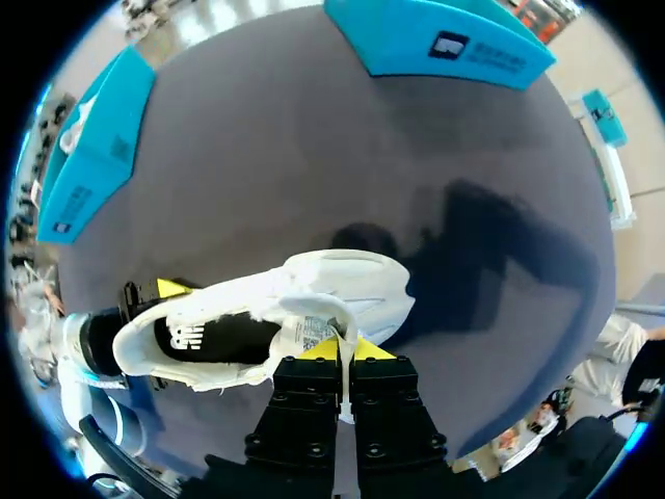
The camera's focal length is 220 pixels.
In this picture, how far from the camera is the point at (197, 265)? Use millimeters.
About 215 millimeters.
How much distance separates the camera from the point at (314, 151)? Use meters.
About 0.224 meters.
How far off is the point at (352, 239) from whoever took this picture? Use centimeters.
About 22.4 centimeters.
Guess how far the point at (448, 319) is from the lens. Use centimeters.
About 22.7 centimeters.
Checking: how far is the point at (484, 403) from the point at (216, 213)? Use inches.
About 17.9 inches.
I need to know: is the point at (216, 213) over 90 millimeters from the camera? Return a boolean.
True
